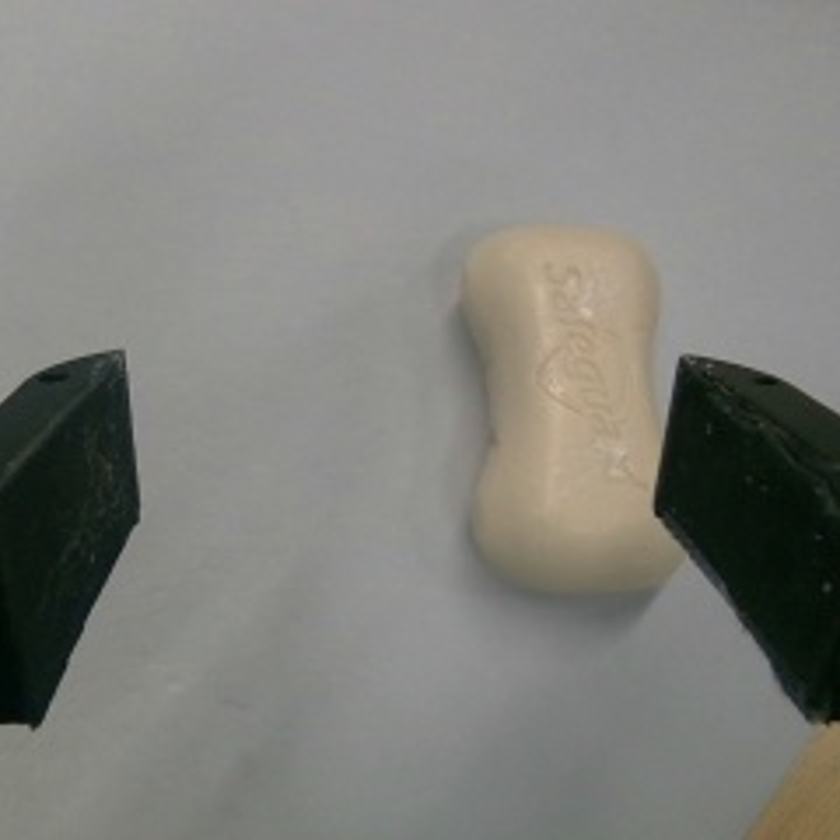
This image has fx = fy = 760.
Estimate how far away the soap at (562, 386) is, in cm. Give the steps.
Physical size ≈ 9.0 cm
Edge pixels: (548, 224), (582, 593)
Apparent size = √((582 − 548)² + (593 − 224)²) = 371 px
Depth = focal length × physical size ÷ apparent size = 760 × 9.0 ÷ 371 = 18.4 cm
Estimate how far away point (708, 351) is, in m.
0.215
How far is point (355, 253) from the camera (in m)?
0.216
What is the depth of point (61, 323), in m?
0.203
